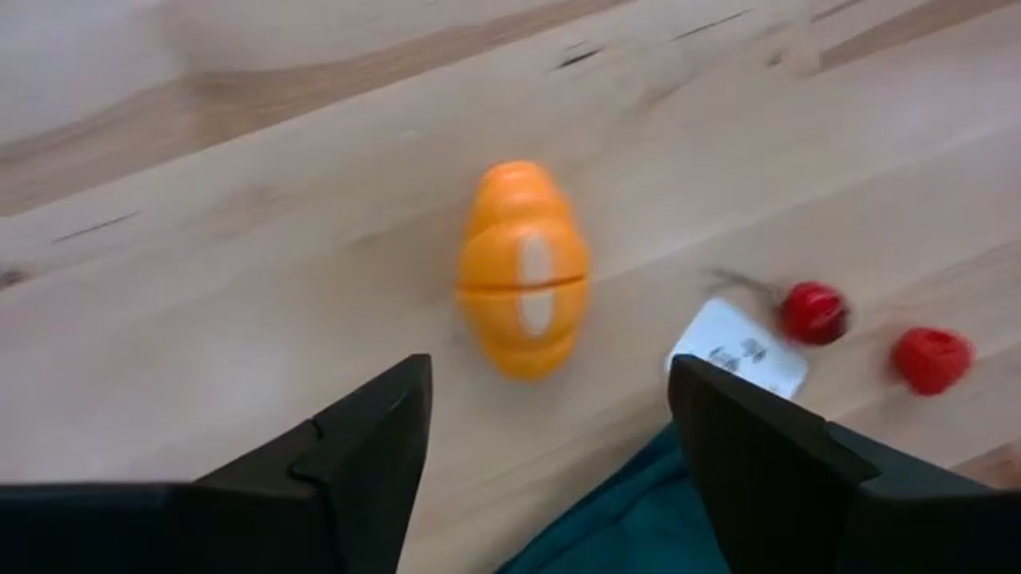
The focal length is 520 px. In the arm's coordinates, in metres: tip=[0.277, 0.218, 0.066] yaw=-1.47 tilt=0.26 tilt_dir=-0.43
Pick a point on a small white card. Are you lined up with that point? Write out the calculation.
Small white card: pixel (725, 337)
Where the gripper would land: (526, 334)
Gap right in the image ≈ 0.082 m
Gap up in the image ≈ -0.010 m
Image right, in the arm's axes = (cos(yaw), sin(yaw)) = (cos(-1.47), sin(-1.47)) = (0.101, -0.995)
Image up, in the arm's axes = (-sin(yaw), cos(yaw)) = (0.995, 0.101)
Move = gap right · image right + gap up · image up = 0.082 · (0.101, -0.995) + (-0.010) · (0.995, 0.101) = (-0.002, -0.083) m
Target = tip + move = (0.277, 0.218) + (-0.002, -0.083) = (0.275, 0.135) m
Length of the move = √((-0.002)² + (-0.083)²) = 0.083 m
Lined up (within 0.02 m)? 0.083 ≥ 0.02, so no
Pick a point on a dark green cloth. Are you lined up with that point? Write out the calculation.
Dark green cloth: pixel (635, 528)
Where the gripper would land: (526, 334)
Gap right in the image ≈ 0.043 m
Gap up in the image ≈ -0.079 m
Image right, in the arm's axes = (cos(yaw), sin(yaw)) = (cos(-1.47), sin(-1.47)) = (0.101, -0.995)
Image up, in the arm's axes = (-sin(yaw), cos(yaw)) = (0.995, 0.101)
Move = gap right · image right + gap up · image up = 0.043 · (0.101, -0.995) + (-0.079) · (0.995, 0.101) = (-0.074, -0.051) m
Target = tip + move = (0.277, 0.218) + (-0.074, -0.051) = (0.203, 0.167) m
Length of the move = √((-0.074)² + (-0.051)²) = 0.090 m
Lined up (within 0.02 m)? 0.090 ≥ 0.02, so no
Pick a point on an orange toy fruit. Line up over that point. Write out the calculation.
Orange toy fruit: pixel (522, 289)
Where the gripper would land: (526, 334)
Gap right in the image ≈ -0.001 m
Gap up in the image ≈ 0.014 m
Image right, in the arm's axes = (cos(yaw), sin(yaw)) = (cos(-1.47), sin(-1.47)) = (0.101, -0.995)
Image up, in the arm's axes = (-sin(yaw), cos(yaw)) = (0.995, 0.101)
Move = gap right · image right + gap up · image up = -0.001 · (0.101, -0.995) + 0.014 · (0.995, 0.101) = (0.014, 0.002) m
Target = tip + move = (0.277, 0.218) + (0.014, 0.002) = (0.291, 0.220) m
Length of the move = √(0.014² + 0.002²) = 0.014 m
Lined up before the move (within 0.02 m)? 0.014 < 0.02, so yes
